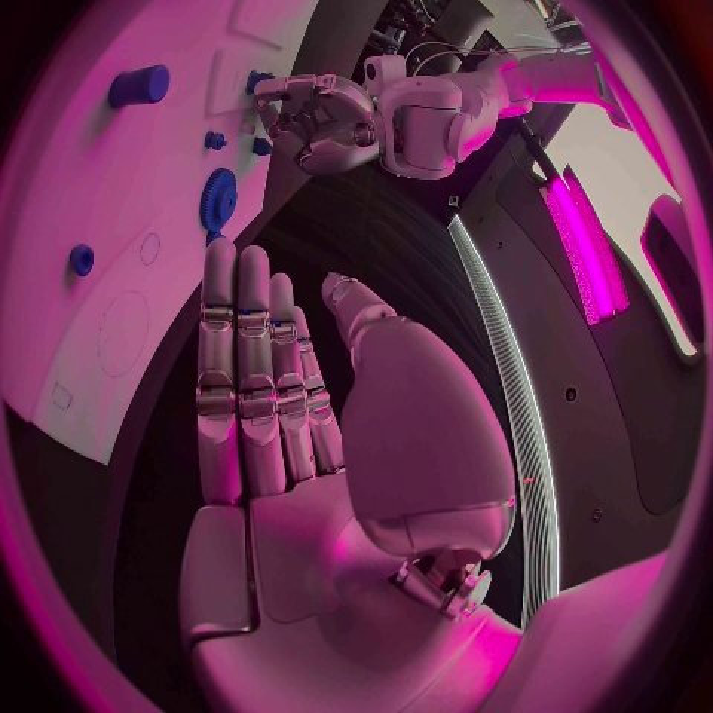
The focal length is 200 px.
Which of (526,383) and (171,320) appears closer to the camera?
(171,320)

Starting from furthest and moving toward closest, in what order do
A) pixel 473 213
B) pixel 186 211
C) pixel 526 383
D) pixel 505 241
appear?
pixel 473 213 → pixel 505 241 → pixel 526 383 → pixel 186 211

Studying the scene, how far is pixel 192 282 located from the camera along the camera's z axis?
0.671 ft

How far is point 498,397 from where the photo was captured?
45.24 inches

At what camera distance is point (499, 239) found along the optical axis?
1.46m

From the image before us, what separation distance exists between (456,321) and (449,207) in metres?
1.77

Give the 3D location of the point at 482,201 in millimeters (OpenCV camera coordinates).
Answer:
(1497, -1424, 1729)

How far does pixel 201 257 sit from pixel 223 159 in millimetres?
103

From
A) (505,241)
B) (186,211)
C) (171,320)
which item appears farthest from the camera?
(505,241)

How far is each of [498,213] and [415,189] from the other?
1051 mm

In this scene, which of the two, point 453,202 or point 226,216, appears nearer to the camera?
point 226,216

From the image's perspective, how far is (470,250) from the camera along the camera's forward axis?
184.1 cm

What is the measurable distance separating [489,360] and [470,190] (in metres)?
1.89

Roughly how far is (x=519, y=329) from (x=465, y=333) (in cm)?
48.0

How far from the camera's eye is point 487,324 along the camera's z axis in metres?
1.47

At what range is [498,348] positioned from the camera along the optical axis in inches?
52.25

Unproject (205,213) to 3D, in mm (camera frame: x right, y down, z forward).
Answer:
(-160, -127, 165)

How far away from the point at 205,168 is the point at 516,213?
86.20 inches

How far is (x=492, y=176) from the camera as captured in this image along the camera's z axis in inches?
61.71

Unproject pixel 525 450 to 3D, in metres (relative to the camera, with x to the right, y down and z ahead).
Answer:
(1.089, 0.470, 0.917)

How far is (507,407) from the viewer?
1133 millimetres

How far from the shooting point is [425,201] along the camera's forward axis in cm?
217.7
